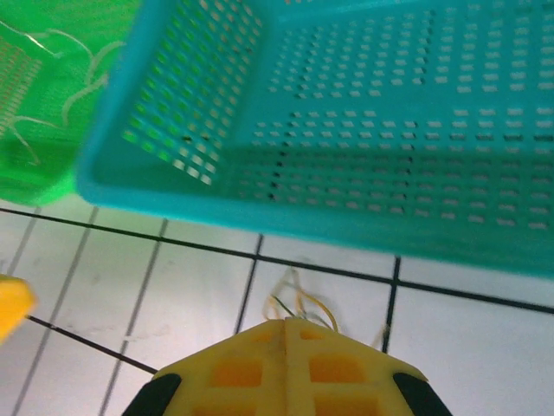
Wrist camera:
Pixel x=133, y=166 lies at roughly 22 cm from the camera.
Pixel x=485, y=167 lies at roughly 21 cm from the camera.
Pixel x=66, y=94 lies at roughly 45 cm from the camera.
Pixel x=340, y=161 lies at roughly 25 cm from the camera.
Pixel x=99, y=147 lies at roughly 21 cm from the camera.
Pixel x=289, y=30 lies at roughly 32 cm from the camera.
